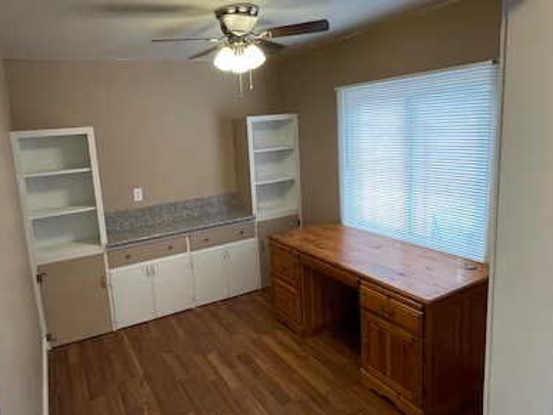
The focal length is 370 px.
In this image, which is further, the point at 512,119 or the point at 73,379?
the point at 73,379

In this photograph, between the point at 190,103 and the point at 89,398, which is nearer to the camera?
the point at 89,398

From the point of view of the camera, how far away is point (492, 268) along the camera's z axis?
1.18 meters

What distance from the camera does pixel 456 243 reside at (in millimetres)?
2888

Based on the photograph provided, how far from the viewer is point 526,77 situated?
102 cm

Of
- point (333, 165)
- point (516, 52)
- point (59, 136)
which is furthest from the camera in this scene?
point (333, 165)

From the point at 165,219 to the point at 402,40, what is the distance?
2684 mm

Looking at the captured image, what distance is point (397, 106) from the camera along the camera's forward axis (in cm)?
306

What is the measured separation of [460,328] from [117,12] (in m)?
2.72

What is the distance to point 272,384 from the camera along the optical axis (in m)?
2.71

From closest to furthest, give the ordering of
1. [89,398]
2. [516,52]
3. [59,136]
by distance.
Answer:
[516,52]
[89,398]
[59,136]

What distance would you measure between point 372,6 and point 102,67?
2.35 metres

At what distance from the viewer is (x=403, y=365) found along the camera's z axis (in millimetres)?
2444

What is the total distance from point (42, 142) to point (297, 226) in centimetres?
270

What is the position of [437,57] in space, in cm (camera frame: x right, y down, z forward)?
(108, -104, 271)

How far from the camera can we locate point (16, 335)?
5.09ft

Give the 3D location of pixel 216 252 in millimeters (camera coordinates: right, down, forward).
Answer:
(-631, 438, 3722)

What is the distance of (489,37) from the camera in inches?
95.4

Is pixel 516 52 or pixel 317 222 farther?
pixel 317 222

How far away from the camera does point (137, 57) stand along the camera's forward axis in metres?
3.30

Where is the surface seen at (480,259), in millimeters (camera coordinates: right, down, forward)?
(1302, 326, 2730)

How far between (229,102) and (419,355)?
9.54 feet

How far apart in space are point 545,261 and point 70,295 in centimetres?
318
